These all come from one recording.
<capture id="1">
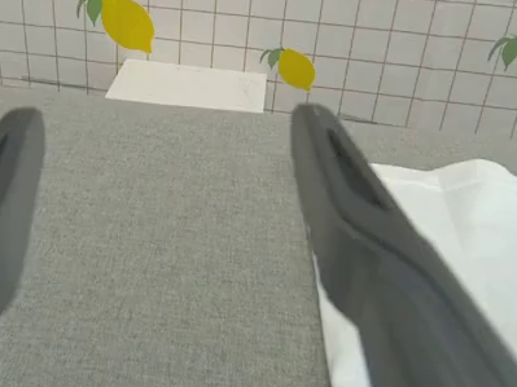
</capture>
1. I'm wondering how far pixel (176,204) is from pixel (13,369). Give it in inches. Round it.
around 5 in
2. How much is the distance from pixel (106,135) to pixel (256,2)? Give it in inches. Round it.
around 22 in
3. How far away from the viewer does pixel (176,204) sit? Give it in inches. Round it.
around 14 in
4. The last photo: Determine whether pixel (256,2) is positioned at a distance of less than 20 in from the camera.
no
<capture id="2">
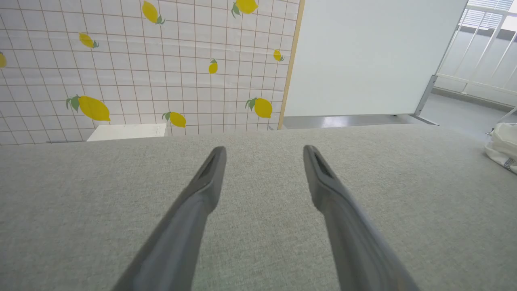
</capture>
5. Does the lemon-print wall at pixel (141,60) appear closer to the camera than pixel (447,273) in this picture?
no
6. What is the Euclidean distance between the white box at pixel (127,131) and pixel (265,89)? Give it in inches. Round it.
around 21 in
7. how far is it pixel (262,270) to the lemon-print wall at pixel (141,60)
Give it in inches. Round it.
around 28 in
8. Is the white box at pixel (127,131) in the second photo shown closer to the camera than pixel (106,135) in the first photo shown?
no
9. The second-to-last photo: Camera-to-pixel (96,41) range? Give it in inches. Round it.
around 37 in
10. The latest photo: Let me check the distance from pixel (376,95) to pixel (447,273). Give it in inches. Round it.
around 50 in
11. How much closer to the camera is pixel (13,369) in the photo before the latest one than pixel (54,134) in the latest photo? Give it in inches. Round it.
16 in
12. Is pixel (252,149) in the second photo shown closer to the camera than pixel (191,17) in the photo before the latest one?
yes
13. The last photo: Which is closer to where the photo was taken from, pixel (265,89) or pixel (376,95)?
pixel (265,89)
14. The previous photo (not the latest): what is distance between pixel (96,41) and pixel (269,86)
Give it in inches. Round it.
around 11 in
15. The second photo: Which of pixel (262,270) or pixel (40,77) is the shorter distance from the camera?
pixel (262,270)
